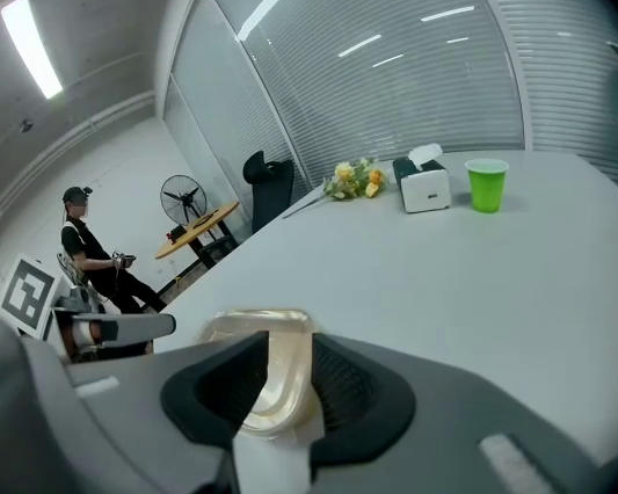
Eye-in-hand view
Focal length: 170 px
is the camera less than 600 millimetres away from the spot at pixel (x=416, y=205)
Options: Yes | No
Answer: Yes
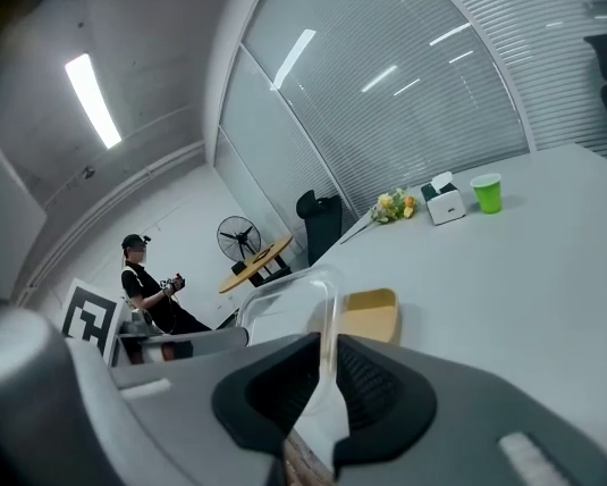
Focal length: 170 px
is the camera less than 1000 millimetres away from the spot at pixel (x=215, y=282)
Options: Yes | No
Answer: No
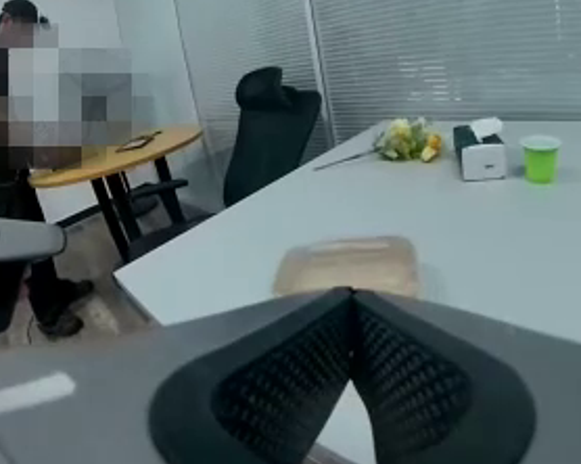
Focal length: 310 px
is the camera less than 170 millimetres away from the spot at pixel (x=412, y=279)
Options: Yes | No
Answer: No
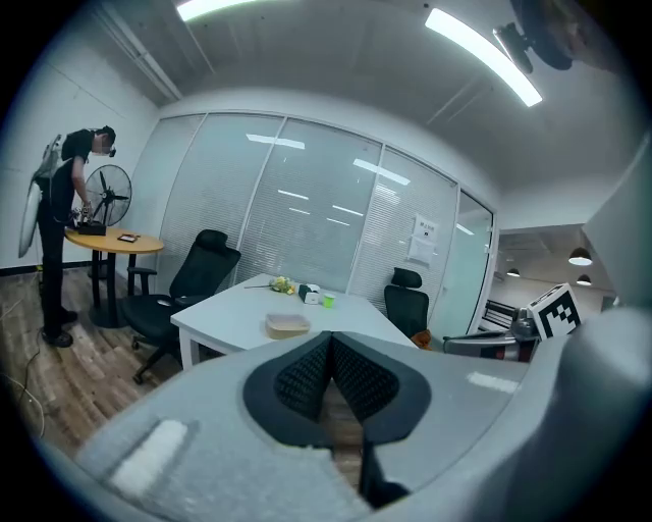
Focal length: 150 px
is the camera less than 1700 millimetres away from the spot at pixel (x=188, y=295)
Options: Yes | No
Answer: Yes
